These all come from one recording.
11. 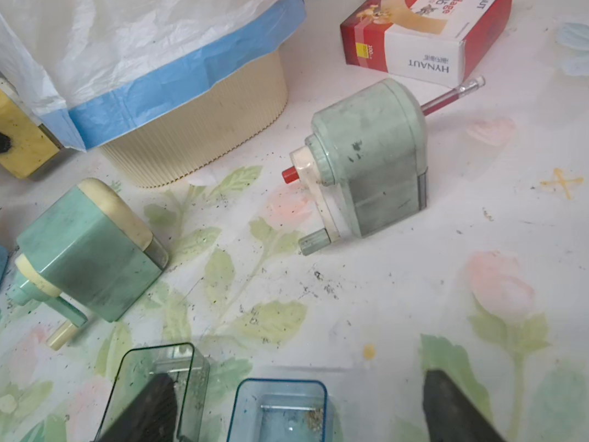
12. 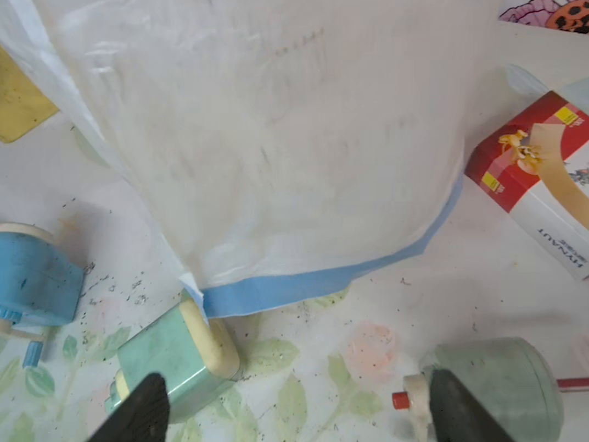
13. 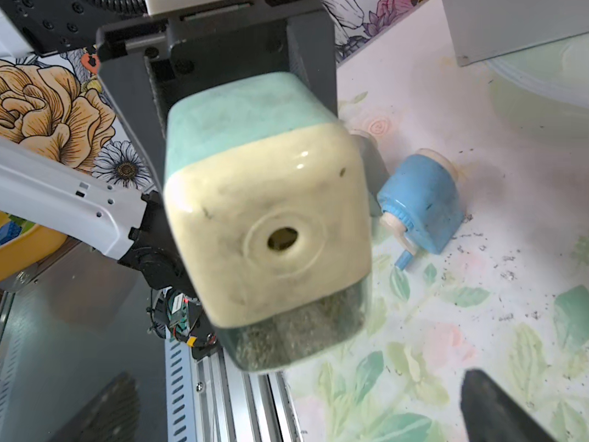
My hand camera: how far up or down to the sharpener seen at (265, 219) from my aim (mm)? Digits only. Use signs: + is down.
-38
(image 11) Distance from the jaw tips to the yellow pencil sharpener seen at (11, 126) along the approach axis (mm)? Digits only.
300
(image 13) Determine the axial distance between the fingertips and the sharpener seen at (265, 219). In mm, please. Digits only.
15
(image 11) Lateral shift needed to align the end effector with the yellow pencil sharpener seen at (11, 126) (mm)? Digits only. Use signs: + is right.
-301
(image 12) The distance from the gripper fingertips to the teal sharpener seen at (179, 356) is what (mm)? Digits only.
181
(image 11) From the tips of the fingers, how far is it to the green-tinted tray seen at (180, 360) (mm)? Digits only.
171
